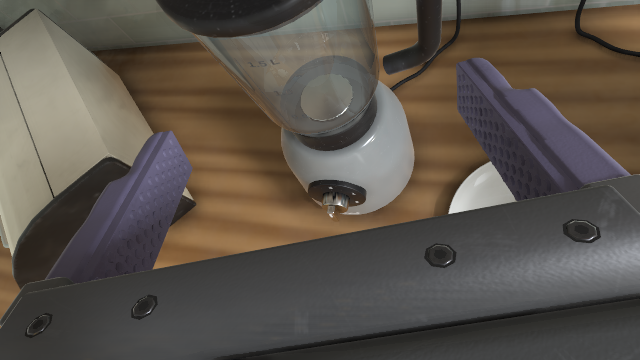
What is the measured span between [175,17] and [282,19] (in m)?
0.068

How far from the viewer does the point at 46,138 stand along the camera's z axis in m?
0.497

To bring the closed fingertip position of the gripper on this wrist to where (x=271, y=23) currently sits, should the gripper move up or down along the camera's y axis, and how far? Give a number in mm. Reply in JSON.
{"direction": "up", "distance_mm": 65}

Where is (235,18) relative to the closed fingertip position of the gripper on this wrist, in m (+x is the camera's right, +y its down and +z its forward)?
(-0.045, -0.067, 0.063)

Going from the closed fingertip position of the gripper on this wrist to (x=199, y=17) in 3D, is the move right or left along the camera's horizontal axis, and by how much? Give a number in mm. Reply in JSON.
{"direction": "left", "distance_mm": 68}

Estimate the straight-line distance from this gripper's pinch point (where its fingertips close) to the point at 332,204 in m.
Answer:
0.300

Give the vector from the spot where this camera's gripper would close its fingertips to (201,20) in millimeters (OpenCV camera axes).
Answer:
(-66, -69, 70)

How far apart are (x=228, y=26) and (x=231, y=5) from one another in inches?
0.49

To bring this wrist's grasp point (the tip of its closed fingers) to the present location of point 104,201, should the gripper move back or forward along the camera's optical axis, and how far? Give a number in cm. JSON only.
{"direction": "back", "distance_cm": 3.1}

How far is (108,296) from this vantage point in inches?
2.74

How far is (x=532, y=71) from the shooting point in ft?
1.784

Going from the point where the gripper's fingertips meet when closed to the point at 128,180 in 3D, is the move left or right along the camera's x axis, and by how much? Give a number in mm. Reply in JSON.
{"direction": "left", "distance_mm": 61}

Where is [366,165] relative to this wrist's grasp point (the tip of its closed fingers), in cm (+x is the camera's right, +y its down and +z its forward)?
(5.4, 0.8, 27.3)

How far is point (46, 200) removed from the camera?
46.2 cm

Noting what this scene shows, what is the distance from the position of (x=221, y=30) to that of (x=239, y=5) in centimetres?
1.7

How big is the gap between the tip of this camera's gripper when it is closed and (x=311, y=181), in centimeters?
30.3

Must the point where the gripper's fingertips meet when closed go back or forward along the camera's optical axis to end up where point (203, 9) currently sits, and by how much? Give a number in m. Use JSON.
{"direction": "forward", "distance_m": 0.072}

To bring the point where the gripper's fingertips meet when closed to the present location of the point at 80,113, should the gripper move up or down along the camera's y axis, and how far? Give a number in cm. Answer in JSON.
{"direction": "up", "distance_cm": 6.3}

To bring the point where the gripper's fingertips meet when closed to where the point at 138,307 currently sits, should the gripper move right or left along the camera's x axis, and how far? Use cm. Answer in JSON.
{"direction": "left", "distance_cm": 2.9}

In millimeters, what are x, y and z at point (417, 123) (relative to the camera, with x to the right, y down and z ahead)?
(144, -84, 563)
